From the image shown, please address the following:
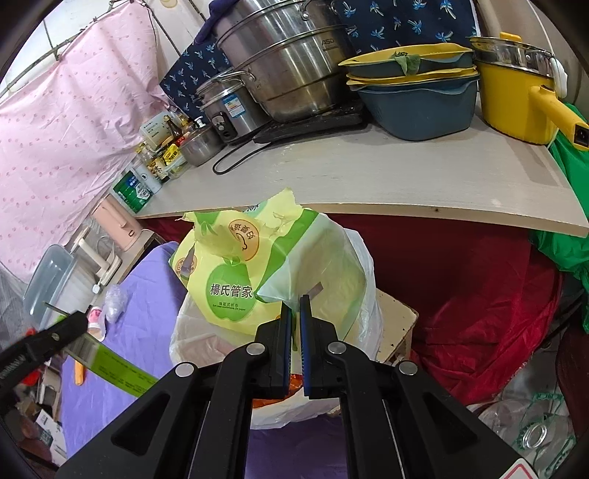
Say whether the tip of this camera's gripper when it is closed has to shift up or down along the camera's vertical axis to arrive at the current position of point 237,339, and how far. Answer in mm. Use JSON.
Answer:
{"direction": "down", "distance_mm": 29}

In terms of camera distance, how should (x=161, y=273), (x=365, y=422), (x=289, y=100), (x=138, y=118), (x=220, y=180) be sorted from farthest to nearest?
(x=138, y=118) → (x=220, y=180) → (x=161, y=273) → (x=289, y=100) → (x=365, y=422)

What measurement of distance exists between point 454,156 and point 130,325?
64.7cm

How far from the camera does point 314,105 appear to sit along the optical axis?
407 millimetres

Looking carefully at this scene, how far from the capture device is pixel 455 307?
42.3 centimetres

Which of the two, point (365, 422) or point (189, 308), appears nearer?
point (365, 422)

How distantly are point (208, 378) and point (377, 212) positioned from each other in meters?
0.236

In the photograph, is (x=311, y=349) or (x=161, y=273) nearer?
(x=311, y=349)

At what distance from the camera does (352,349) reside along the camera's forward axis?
0.076 m

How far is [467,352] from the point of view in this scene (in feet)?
1.439

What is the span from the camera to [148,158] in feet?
2.932

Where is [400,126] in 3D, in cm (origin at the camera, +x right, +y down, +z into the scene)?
(15.9, -18.4, 28.5)

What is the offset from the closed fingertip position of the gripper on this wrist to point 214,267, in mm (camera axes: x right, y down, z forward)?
(-63, -21, 36)

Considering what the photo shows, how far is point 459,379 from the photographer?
44.7 cm

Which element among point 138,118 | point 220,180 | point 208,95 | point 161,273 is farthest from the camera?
point 138,118

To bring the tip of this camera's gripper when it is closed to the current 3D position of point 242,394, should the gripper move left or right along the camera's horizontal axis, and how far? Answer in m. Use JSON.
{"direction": "left", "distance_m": 0.017}

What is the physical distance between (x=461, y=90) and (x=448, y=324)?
0.524 m

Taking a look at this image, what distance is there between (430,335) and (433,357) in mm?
84

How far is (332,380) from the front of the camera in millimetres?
67

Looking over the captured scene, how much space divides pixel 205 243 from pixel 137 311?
377 millimetres

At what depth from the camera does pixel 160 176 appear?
3.130 ft

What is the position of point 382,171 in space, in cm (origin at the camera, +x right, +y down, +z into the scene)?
(11.4, -10.0, 27.5)

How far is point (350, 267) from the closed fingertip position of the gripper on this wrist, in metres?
0.047

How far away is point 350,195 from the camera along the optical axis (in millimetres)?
271

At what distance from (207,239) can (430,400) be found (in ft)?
0.531

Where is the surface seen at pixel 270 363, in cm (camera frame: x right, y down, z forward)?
(-0.9, 4.2, 7.5)

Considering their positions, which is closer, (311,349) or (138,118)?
(311,349)
